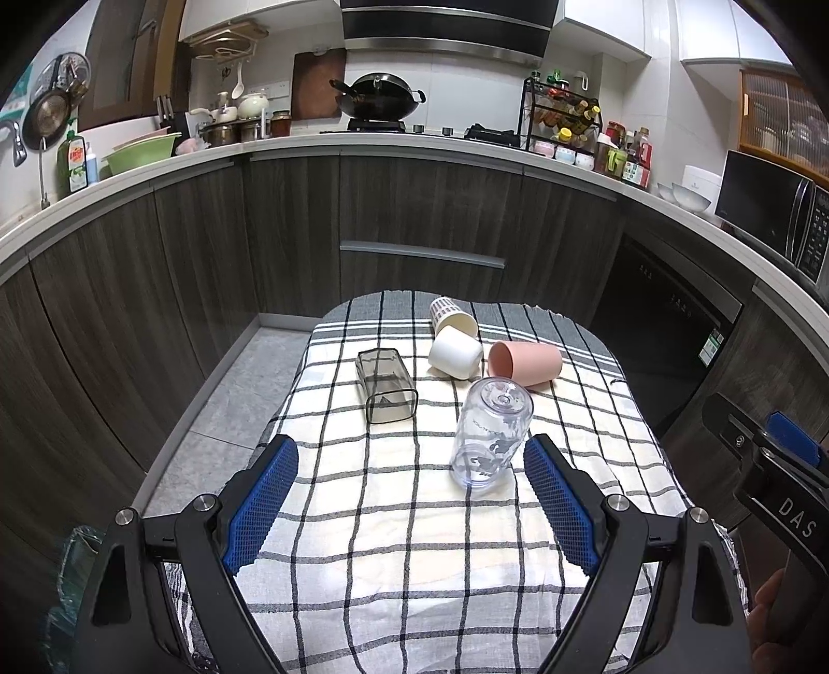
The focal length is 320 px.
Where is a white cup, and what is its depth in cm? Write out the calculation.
Location: (456, 354)
Opposite edges: (433, 341), (479, 366)
Span in pixels = √((479 − 433)² + (366 − 341)²) = 52 px
Real span ≈ 7.4 cm
Depth = focal length × real span / span in pixels = 320 × 7.4 / 52 = 45.5 cm
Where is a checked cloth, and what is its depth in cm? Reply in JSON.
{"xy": [384, 567], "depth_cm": 25.2}
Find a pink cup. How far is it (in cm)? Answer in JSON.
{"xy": [528, 363], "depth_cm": 43.3}
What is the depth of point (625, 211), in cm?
83.1
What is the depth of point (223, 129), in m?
1.044
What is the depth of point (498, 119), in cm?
115.0
